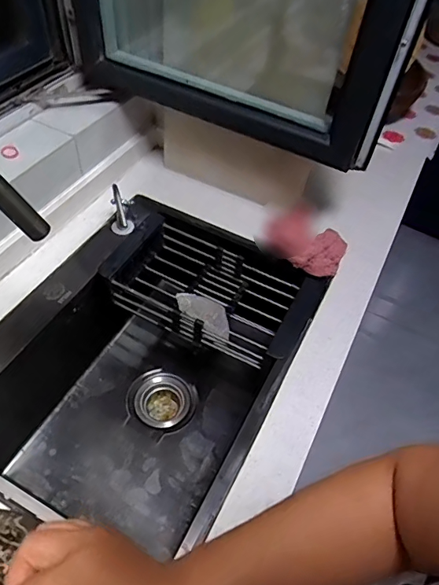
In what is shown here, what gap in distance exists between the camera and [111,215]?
0.88m

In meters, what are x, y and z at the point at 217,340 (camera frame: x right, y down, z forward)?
(-0.003, 0.086, 0.792)

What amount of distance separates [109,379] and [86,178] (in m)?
0.40

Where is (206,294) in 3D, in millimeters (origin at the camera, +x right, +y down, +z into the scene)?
(-26, 4, 886)

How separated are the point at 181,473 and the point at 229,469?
8.54 inches

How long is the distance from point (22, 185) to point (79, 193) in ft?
0.34

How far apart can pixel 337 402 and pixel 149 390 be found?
2.568ft

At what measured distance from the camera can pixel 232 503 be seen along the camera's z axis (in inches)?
22.60

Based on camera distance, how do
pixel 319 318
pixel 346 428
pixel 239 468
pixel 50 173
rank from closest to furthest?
pixel 239 468 → pixel 319 318 → pixel 50 173 → pixel 346 428

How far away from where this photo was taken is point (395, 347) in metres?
1.49

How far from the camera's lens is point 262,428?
2.110ft

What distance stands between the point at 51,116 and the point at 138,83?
0.18m

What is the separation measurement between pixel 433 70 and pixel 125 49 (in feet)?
1.89

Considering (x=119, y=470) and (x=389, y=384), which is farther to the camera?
(x=389, y=384)

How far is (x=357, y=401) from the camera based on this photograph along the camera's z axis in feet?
4.75

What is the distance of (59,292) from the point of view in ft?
2.53

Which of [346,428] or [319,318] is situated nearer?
[319,318]

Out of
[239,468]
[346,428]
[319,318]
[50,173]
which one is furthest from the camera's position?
[346,428]

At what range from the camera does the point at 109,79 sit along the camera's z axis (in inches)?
33.23

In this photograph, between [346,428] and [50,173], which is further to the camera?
[346,428]

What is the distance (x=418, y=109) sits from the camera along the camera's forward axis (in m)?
0.88

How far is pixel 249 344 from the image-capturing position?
80.3 centimetres

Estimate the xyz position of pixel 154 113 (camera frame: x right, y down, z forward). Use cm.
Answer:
(-14.1, -38.8, 96.9)
